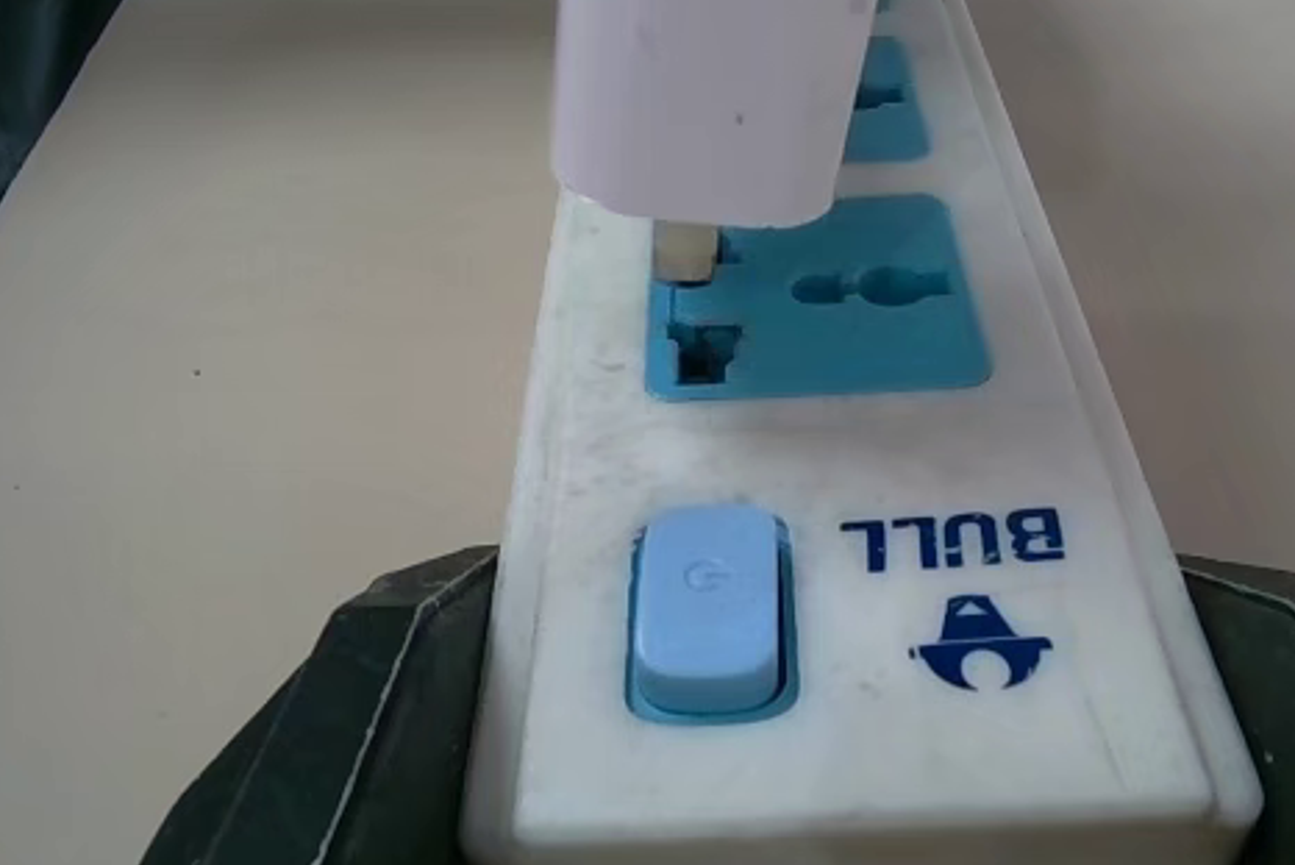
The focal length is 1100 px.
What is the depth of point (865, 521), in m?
0.086
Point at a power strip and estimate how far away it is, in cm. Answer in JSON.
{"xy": [976, 652], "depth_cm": 7.8}
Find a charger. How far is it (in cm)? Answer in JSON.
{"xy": [726, 9], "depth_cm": 7.4}
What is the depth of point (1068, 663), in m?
0.077
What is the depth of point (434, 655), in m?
0.074
